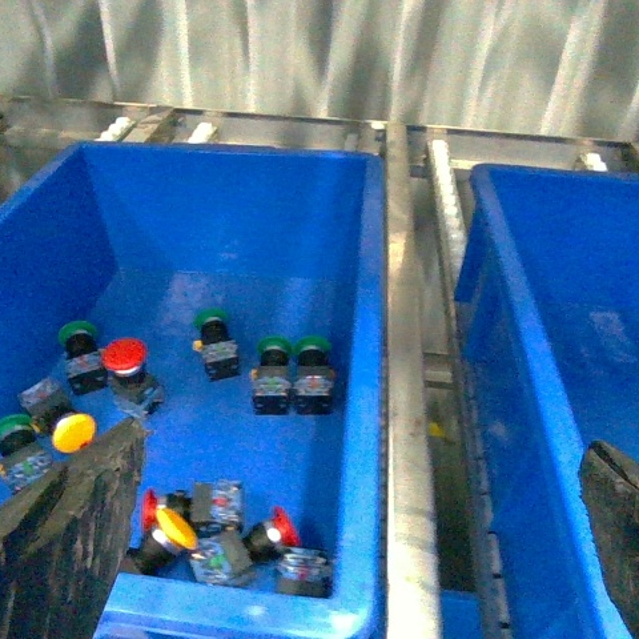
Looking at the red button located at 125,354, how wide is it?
About 4.1 cm.
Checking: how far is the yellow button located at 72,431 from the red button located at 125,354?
About 8.5 cm.
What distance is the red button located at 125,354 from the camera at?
About 51.2 cm.
